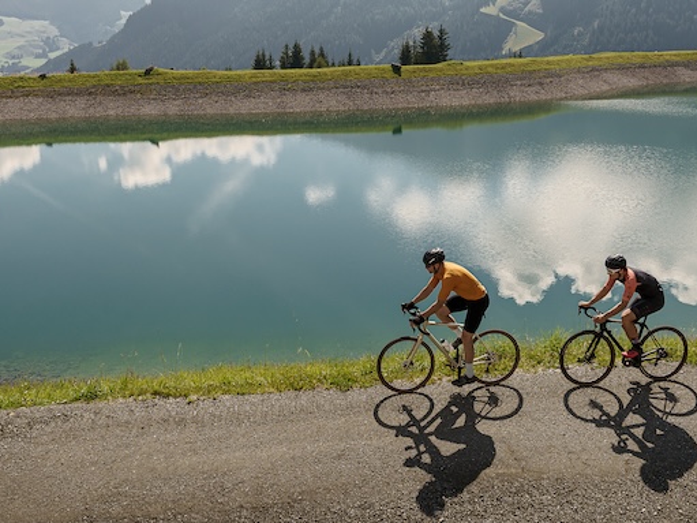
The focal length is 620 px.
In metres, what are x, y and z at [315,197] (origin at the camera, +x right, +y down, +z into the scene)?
(-2.19, -4.34, 42.27)

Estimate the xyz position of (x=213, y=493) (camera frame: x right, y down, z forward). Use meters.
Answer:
(-2.17, 3.73, 10.10)

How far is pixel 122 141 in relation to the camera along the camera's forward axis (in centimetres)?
6928

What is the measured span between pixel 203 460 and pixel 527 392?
645 centimetres

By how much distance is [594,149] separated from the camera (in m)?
53.8

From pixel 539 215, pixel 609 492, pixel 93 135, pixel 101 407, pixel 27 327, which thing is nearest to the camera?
pixel 609 492

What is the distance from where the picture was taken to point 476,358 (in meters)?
13.3

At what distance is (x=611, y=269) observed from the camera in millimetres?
12107

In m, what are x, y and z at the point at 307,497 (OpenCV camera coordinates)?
(-0.64, 3.74, 9.90)

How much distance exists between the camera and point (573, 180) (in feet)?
140

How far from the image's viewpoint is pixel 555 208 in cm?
3587

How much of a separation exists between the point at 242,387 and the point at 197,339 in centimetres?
799

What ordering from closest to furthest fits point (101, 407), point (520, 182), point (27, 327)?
point (101, 407) < point (27, 327) < point (520, 182)

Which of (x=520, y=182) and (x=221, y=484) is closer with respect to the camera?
(x=221, y=484)

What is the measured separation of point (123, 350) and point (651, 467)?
15972 mm

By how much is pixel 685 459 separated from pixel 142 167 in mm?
52092

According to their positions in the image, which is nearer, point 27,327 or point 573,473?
point 573,473

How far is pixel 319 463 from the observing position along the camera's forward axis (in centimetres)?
1062

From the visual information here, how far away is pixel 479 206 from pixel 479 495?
2886 centimetres

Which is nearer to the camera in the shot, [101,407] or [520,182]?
[101,407]

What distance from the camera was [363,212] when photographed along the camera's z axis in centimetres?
3761

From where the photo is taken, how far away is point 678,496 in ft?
31.1

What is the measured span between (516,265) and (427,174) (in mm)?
22447
